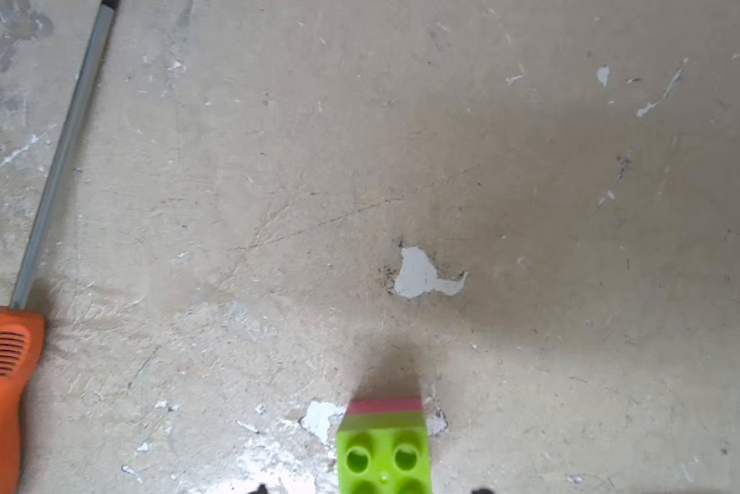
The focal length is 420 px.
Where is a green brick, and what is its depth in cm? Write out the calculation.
Position in the image: (386, 486)
Edge pixels: (339, 473), (430, 467)
Apparent span = sqrt((430 - 339)**2 + (473 - 467)**2) = 91 px
Real span ~ 3.1 cm
Distance from the camera = focal length * real span / apparent span = 420 * 3.1 / 91 = 14.3 cm
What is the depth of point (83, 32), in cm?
19.6
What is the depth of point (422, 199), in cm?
18.1
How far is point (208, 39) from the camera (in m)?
0.191
